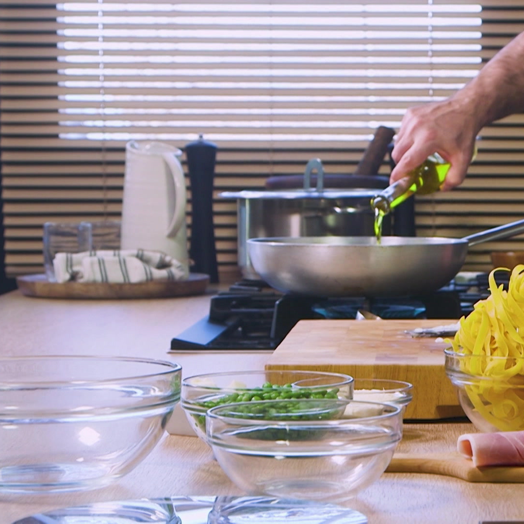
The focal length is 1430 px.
From the viewpoint of this photo, the stainless steel frying pan is 1.93 m away.
From the viewpoint of this photo, the bowl of green peas located at <265, 391> is 1.30 m away.
From the viewpoint of this photo, the spot at <479, 393> is 1.34 m away.
From the viewpoint of this photo, the spot at <474, 447> is 1.26 m away.
From the viewpoint of this photo, the spot at <140, 388> is 1.24 m away.
From the viewpoint of this photo, the spot at <273, 224> is 2.68 m away.
The bowl of green peas located at <265, 391> and the stainless steel frying pan located at <381, 259> are 0.65 m apart.
